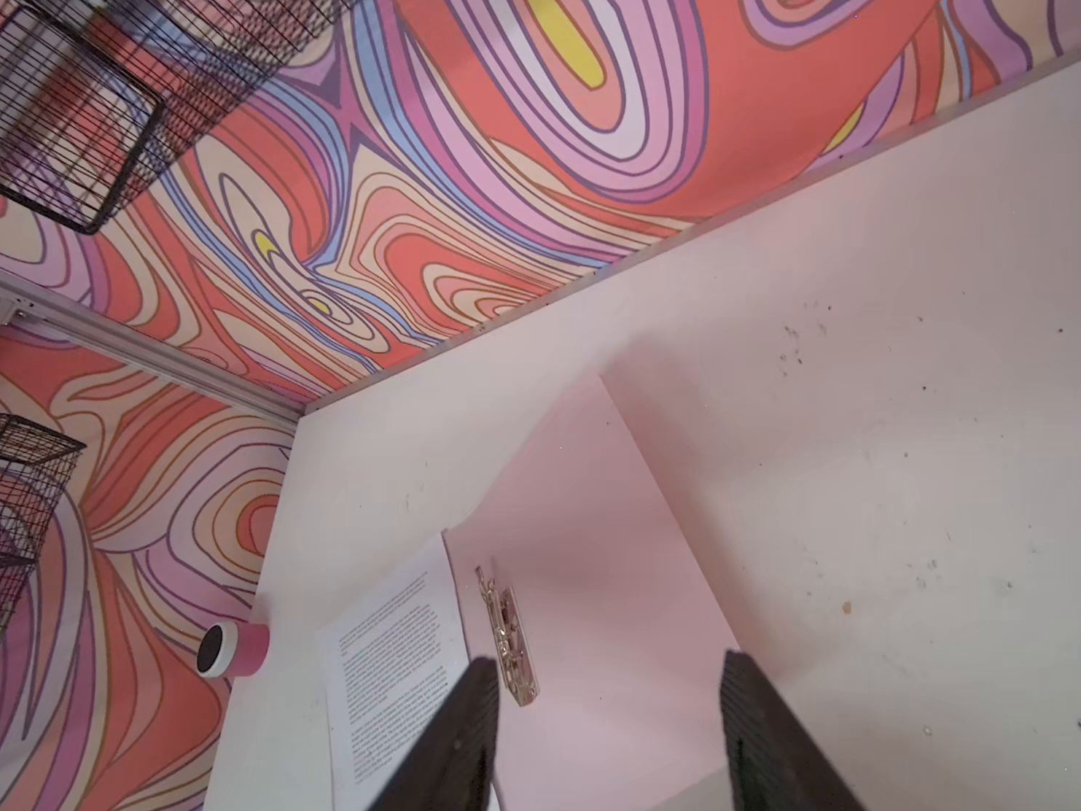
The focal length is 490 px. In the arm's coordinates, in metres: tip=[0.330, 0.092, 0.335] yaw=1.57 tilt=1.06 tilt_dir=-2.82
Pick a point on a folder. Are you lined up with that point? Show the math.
Folder: at (595, 542)
Where the gripper would land if lowered straight down: (827, 688)
Gap right in the picture: about -0.187 m
Gap up in the picture: about 0.121 m
Picture right, in the arm's axes = (cos(yaw), sin(yaw)) = (cos(1.57), sin(1.57)) = (0.001, 1.000)
Picture up, in the arm's axes = (-sin(yaw), cos(yaw)) = (-1.000, 0.001)
Move = gap right * picture right + gap up * picture up = -0.187 * (0.001, 1.000) + 0.121 * (-1.000, 0.001) = (-0.121, -0.187) m
Goal = tip + move = (0.330, 0.092) + (-0.121, -0.187) = (0.209, -0.095) m
Length of the move = sqrt((-0.121)^2 + (-0.187)^2) = 0.223 m
Lined up (within 0.02 m)? 0.223 >= 0.02, so no
